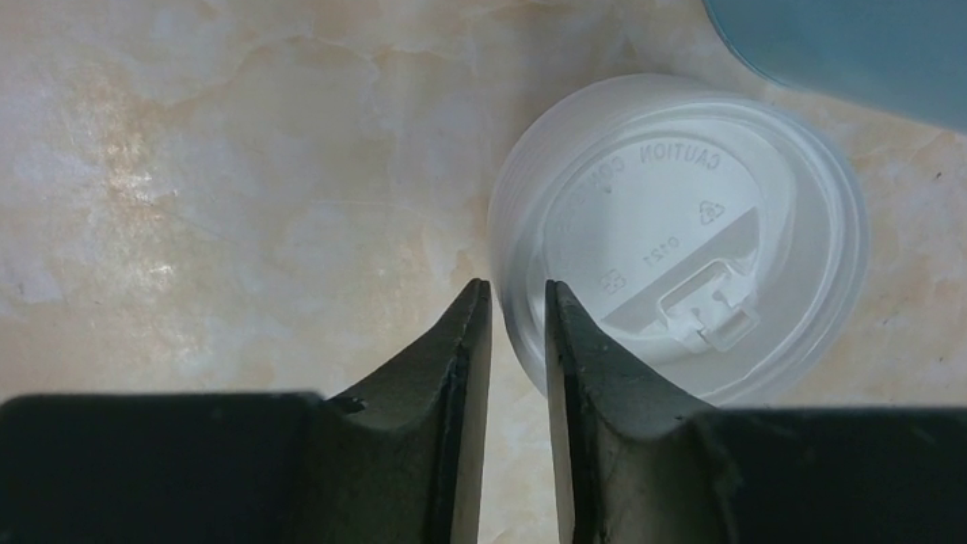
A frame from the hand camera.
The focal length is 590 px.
Query: the round white plastic lid at pixel (684, 234) less than 11 centimeters from the end effector fingertips
(Y/N)
Result: Y
